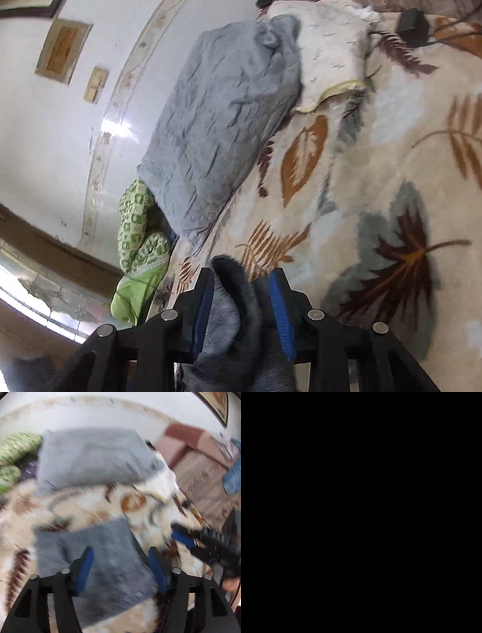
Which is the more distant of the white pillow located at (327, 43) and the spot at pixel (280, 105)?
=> The spot at pixel (280, 105).
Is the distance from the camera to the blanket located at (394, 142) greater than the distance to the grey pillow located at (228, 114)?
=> No.
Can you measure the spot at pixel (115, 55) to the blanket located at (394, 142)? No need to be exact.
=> 105 cm.
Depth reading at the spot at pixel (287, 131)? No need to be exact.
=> 45 cm.
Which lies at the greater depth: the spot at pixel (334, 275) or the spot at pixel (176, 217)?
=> The spot at pixel (176, 217).
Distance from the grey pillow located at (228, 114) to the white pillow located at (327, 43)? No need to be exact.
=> 25 cm.
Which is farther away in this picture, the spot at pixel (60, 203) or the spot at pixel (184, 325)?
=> The spot at pixel (60, 203).
